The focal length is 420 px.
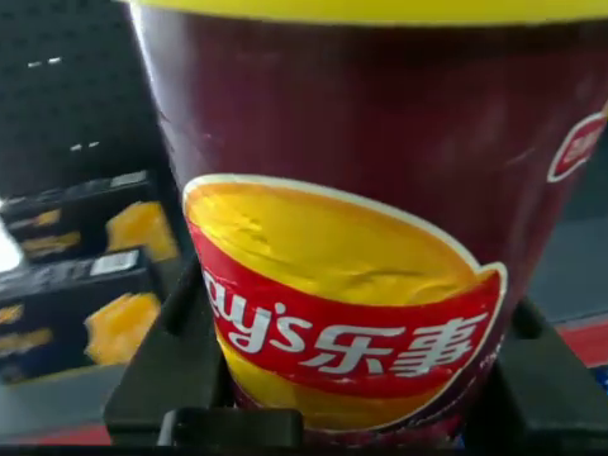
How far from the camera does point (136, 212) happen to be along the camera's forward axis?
1.457 ft

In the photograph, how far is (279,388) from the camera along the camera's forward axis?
0.233 feet

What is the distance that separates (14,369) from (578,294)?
523 mm

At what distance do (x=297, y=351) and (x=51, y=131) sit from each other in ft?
1.714

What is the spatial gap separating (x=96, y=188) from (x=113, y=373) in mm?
187

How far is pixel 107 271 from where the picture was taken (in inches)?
12.49

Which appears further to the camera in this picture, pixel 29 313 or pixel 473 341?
pixel 29 313

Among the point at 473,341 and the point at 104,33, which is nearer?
the point at 473,341

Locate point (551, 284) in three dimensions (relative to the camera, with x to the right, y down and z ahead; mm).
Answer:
(247, 56, 413)

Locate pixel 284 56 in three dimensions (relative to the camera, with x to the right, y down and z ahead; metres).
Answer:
(-0.002, -0.016, 0.040)

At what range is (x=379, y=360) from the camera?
0.062m

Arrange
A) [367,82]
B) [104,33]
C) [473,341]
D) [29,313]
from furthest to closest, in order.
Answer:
[104,33] > [29,313] > [473,341] > [367,82]

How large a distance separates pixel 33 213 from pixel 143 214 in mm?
105

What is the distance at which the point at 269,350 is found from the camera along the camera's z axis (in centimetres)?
6.6

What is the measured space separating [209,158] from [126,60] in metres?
0.472

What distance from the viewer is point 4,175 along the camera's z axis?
49.8 centimetres

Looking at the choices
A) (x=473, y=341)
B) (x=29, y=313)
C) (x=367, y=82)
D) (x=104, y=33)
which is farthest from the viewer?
(x=104, y=33)

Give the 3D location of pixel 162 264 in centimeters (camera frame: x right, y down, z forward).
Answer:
(-16.5, 4.2, 48.3)

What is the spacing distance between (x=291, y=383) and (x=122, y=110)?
489 millimetres

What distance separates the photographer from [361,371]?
64 millimetres

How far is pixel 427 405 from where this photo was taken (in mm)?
71

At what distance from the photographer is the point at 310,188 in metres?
0.047

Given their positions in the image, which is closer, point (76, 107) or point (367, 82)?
point (367, 82)
